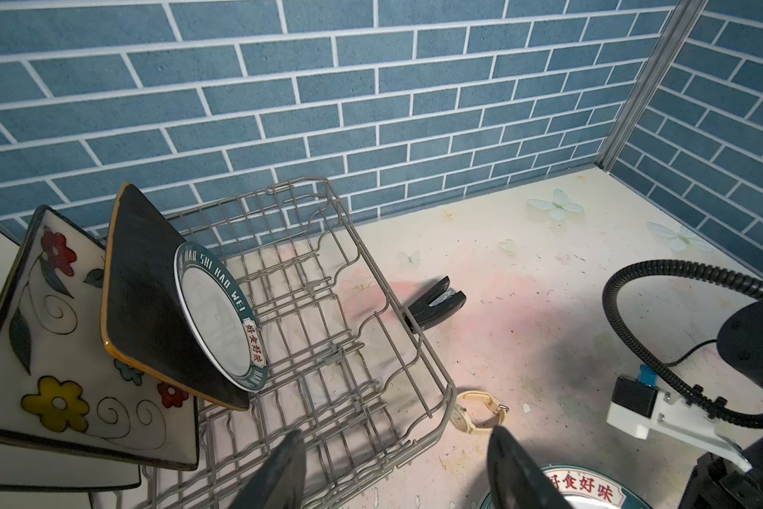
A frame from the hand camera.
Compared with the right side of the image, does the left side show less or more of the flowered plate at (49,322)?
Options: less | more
more
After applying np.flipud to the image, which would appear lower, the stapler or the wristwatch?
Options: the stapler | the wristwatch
the stapler
